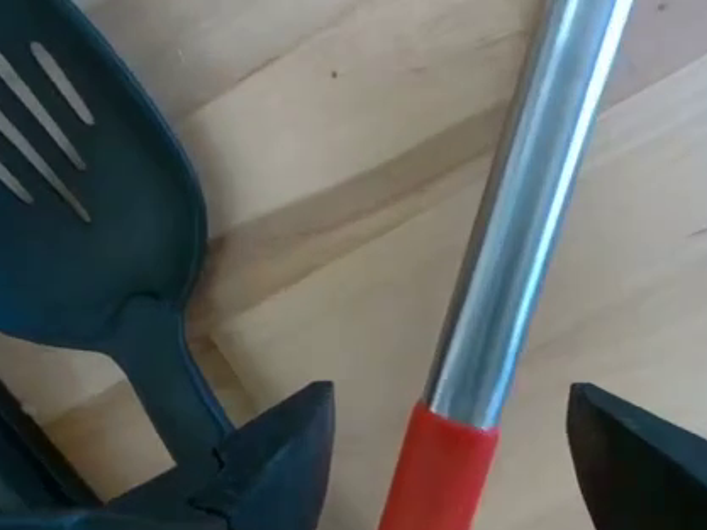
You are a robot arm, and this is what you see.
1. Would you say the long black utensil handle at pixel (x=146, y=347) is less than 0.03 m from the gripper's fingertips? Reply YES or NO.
NO.
